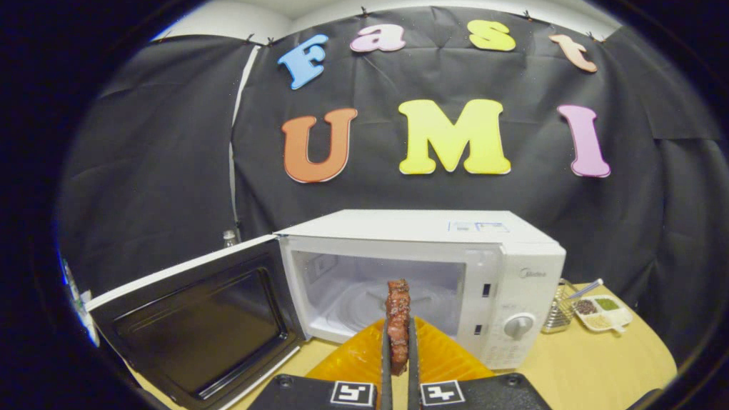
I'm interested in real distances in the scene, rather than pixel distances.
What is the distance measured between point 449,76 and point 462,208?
541 mm

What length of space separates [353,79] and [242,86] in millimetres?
568

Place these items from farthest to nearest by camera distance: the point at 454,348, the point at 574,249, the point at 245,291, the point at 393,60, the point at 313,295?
the point at 393,60, the point at 574,249, the point at 313,295, the point at 245,291, the point at 454,348

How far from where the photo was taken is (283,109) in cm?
84.0

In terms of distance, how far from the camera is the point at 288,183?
853 mm

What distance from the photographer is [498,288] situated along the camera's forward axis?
224mm

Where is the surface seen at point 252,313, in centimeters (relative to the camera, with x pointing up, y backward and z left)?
(-18.4, -28.9, 18.3)

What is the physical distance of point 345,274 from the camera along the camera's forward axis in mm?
569

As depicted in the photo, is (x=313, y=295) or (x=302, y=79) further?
(x=302, y=79)

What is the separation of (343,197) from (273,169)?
0.33 meters

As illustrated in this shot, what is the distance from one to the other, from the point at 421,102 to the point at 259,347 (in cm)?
85.7

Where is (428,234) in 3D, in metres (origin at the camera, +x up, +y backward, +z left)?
(-0.046, -0.306, -0.089)

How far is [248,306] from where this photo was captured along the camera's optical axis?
285 mm

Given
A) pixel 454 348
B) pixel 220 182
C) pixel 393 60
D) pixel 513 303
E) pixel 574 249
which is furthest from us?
pixel 220 182

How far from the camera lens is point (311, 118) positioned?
79.5 centimetres

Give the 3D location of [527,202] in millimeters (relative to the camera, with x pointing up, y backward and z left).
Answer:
(24, -587, -506)

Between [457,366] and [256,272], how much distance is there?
0.32 m

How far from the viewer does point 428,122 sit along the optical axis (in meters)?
0.69

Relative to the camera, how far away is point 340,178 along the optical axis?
78.2 centimetres

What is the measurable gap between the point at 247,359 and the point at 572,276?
0.97 m

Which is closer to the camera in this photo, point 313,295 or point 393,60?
point 313,295

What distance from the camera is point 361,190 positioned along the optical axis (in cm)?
76.0

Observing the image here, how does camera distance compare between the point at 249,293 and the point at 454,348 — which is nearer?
the point at 454,348
